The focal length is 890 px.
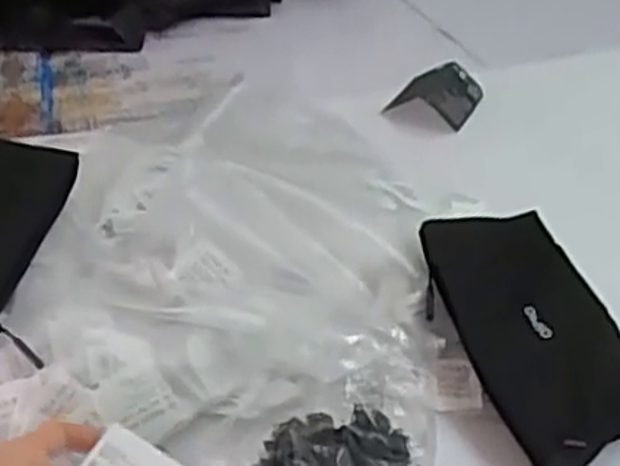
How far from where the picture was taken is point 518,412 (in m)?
0.575

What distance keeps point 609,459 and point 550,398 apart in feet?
0.156

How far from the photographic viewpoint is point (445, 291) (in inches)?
24.65

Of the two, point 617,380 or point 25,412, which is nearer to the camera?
point 25,412

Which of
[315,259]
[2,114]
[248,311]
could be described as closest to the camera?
[248,311]

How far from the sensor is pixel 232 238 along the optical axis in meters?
0.599

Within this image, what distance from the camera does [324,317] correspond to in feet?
1.897

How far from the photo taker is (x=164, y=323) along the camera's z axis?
0.540 m

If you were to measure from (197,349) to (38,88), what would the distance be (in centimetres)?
51.3

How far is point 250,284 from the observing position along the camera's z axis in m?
0.597

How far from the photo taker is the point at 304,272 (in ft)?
2.022

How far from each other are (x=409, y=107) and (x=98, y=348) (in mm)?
509

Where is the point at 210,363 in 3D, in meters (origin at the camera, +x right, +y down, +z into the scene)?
(-0.062, 0.081, 0.550)

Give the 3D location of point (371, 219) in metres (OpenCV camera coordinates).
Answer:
(0.045, -0.010, 0.671)

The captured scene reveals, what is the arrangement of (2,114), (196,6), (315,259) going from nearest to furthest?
(315,259)
(2,114)
(196,6)

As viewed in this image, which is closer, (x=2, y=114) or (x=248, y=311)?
(x=248, y=311)

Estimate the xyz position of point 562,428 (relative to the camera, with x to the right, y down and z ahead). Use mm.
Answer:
(153, 119, 563)

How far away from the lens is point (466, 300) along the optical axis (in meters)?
0.622

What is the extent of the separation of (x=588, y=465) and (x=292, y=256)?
226 mm

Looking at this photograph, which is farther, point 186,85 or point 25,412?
point 186,85

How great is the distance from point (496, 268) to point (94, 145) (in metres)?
0.344

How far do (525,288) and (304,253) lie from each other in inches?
6.05

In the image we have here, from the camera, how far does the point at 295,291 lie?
593 mm
